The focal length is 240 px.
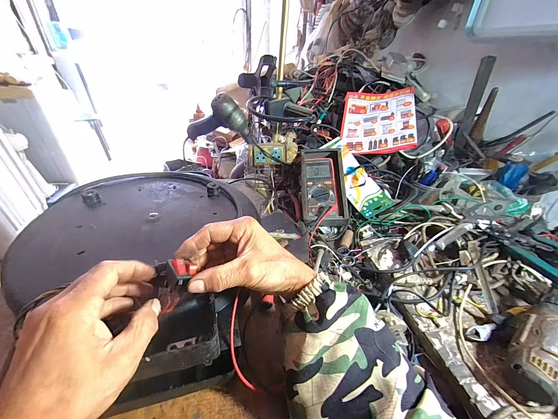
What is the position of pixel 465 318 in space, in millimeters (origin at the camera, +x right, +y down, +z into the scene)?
(308, 180, 394)

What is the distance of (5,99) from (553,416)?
2.71 meters

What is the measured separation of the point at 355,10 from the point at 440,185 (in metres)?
1.07

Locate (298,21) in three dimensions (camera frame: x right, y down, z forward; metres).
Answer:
(0.177, -1.741, 2.203)

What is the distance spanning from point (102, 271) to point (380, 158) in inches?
30.53

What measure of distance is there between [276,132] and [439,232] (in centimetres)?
46.8

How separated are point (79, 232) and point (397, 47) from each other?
1.41m

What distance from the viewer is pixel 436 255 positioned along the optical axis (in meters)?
0.53

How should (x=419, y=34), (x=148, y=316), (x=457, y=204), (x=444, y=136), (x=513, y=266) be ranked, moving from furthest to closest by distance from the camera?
(x=419, y=34)
(x=444, y=136)
(x=457, y=204)
(x=513, y=266)
(x=148, y=316)

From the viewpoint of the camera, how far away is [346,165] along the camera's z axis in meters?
0.68

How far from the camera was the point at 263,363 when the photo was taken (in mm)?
336

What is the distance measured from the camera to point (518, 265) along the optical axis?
456 millimetres

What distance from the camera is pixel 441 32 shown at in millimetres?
922

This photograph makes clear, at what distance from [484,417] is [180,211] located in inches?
19.31

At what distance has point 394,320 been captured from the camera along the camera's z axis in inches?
15.01

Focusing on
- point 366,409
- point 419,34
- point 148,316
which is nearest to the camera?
point 148,316

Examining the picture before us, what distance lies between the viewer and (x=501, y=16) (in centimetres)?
67.6

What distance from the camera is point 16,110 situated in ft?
5.42

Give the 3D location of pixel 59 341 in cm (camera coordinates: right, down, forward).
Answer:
(-15.1, 9.1, 16.4)

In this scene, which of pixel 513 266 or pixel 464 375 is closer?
pixel 464 375

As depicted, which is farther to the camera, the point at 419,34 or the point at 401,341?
the point at 419,34

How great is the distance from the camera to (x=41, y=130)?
181.4cm

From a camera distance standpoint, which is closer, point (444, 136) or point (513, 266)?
point (513, 266)
